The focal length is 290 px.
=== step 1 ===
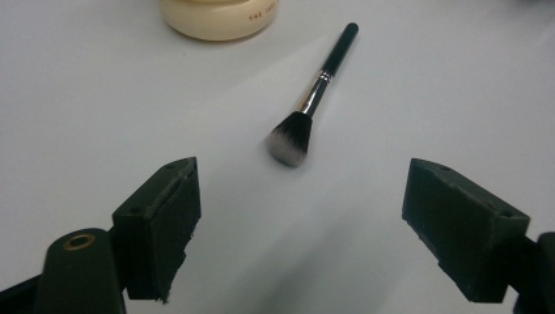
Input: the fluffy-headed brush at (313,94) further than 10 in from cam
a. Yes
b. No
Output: b
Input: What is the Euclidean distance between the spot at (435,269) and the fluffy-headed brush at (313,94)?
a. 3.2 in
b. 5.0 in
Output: b
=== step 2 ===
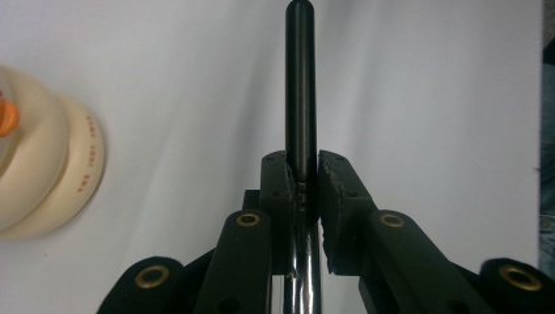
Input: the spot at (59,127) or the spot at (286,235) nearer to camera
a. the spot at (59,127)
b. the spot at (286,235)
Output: b
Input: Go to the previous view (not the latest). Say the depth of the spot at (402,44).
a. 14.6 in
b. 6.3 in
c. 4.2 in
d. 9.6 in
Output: d
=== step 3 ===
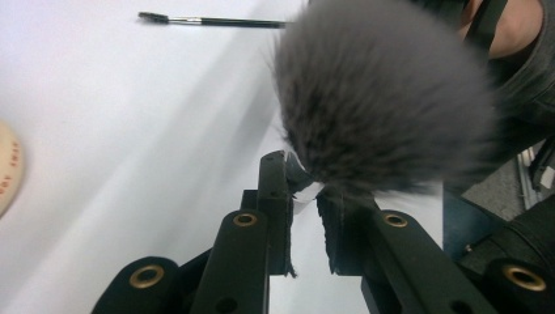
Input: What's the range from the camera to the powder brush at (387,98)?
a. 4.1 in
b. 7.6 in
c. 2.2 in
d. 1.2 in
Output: c
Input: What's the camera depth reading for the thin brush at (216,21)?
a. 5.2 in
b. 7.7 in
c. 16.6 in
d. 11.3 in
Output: d
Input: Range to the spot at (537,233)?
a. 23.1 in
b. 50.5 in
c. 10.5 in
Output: c
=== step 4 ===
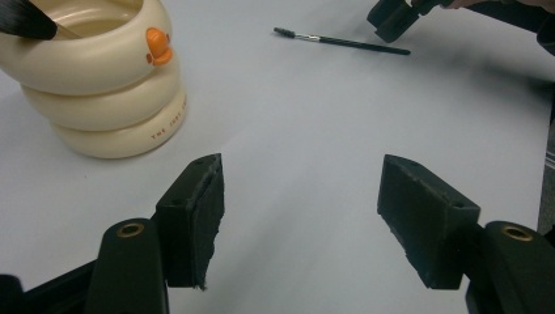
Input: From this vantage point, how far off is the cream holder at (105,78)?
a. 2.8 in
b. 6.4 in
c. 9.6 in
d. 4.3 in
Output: b
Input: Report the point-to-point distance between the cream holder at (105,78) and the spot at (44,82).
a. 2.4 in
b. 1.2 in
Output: b
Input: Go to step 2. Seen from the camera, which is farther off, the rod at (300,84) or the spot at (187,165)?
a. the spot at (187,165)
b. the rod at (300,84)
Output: a
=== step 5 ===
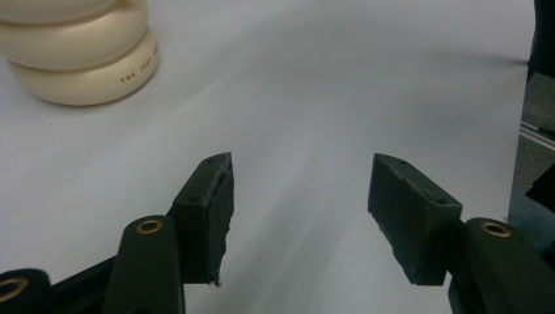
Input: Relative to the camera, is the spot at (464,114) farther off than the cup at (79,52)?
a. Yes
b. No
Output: a
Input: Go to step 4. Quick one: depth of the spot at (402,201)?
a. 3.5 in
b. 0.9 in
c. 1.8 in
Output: a
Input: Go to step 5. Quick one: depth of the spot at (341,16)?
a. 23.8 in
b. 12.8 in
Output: b
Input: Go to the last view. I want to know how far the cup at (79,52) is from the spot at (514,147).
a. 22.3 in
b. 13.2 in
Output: b
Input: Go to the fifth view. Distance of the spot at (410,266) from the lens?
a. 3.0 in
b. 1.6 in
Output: a
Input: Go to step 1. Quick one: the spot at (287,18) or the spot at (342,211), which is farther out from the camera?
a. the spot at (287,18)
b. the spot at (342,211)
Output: a
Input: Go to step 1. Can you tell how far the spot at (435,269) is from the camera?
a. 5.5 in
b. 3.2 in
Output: a
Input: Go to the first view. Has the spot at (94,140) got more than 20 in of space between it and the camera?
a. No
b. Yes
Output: a
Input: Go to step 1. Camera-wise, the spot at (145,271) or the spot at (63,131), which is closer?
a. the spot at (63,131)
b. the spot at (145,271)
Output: b
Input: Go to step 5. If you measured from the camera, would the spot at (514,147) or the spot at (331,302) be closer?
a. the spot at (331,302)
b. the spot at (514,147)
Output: a
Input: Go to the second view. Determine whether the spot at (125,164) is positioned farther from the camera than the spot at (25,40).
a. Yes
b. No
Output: b
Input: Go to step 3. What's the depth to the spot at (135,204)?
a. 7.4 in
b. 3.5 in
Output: a
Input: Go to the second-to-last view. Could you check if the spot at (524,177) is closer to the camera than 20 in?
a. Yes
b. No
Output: a
